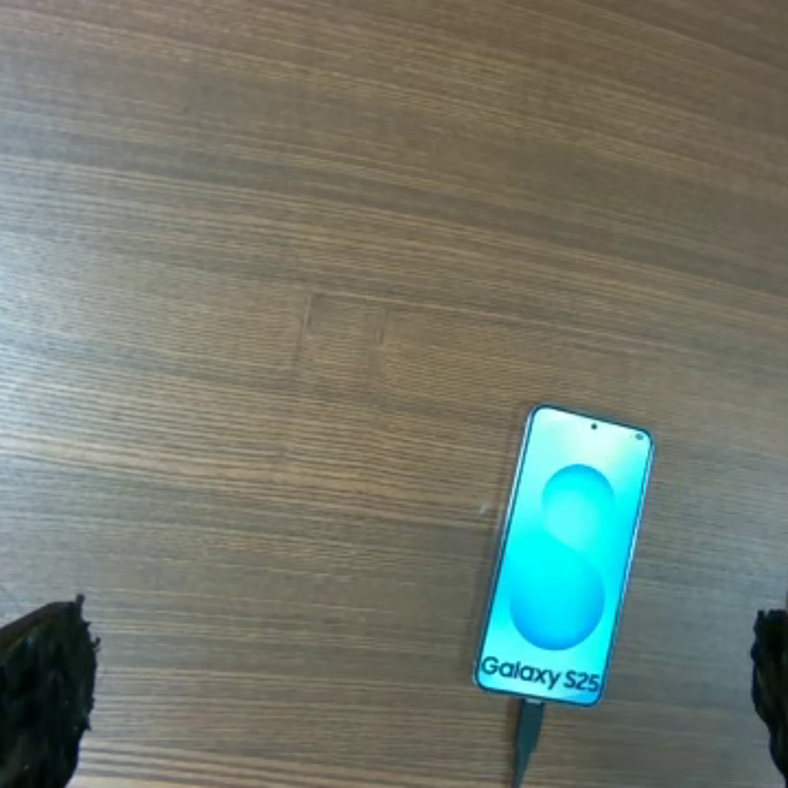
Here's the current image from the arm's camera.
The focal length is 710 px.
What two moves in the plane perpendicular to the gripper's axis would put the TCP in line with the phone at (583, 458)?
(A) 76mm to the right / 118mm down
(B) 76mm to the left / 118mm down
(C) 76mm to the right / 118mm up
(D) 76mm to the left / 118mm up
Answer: (A)
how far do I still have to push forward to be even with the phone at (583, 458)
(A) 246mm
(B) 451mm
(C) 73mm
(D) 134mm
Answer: (A)
